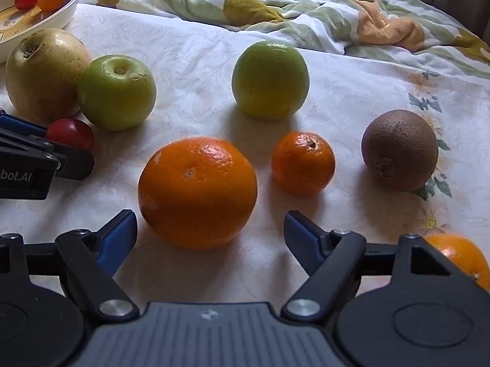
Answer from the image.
- Am I right that the large orange at 198,184 is wider than 3.1 centimeters? Reply YES or NO.
- YES.
- How far back from the lens is the kiwi at 400,148? Measure in cm.
- 15.8 centimeters.
- Say how far the kiwi at 400,148 is from the pale floral sheet at 257,264. Measure in cm.
- 10.2 centimeters.
- How far is the large orange at 198,184 from me, looking through this camera? Measure in cm.
- 13.3 centimeters.
- In this picture, how far from the camera is the pale floral sheet at 257,264? Measure in cm.
- 14.9 centimeters.
